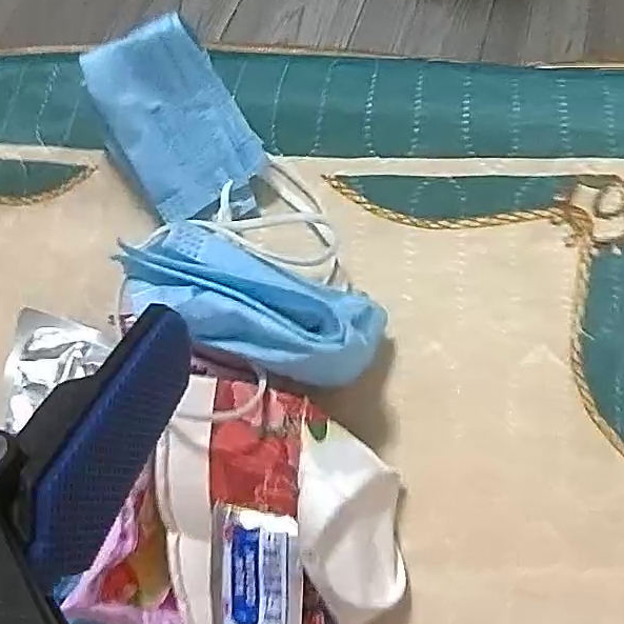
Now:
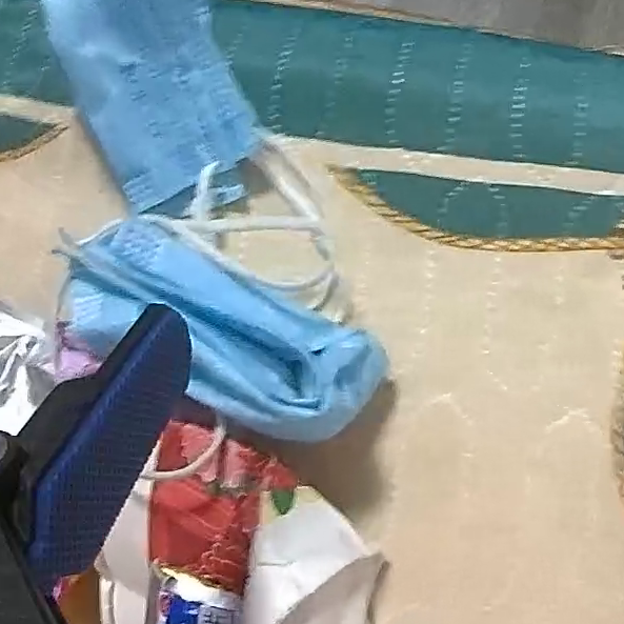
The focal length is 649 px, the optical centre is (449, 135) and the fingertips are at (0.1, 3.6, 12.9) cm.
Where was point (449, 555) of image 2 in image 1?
[454, 472]
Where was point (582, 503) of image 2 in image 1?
[556, 421]
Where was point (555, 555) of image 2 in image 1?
[540, 465]
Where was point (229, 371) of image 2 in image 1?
[273, 326]
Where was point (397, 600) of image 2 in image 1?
[416, 516]
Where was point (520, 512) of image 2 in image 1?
[506, 432]
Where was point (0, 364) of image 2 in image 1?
[59, 369]
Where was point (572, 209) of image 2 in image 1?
[517, 190]
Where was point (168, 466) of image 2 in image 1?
[224, 410]
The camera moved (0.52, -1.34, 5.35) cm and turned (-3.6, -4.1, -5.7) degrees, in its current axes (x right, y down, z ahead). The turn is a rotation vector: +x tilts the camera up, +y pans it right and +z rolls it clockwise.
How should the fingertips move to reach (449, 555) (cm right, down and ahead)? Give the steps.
In image 1: (454, 472)
Lens distortion: too large to triangulate
Depth: about 15.3 cm
Right of the camera: about 0.0 cm
Down from the camera: about 11.7 cm
Offset = (right, down, depth) - fingertips = (0.0, 11.7, 15.3) - (0.1, 3.6, 12.9) = (-0.1, 8.1, 2.4) cm
Between the fingers? no
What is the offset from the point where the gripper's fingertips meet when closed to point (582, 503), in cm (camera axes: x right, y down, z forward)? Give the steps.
In image 1: (556, 421)
Lens distortion: too large to triangulate
Depth: about 15.8 cm
Right of the camera: about 3.7 cm
Down from the camera: about 10.3 cm
Offset = (right, down, depth) - fingertips = (3.7, 10.3, 15.8) - (0.1, 3.6, 12.9) = (3.6, 6.7, 2.9) cm
Between the fingers? no
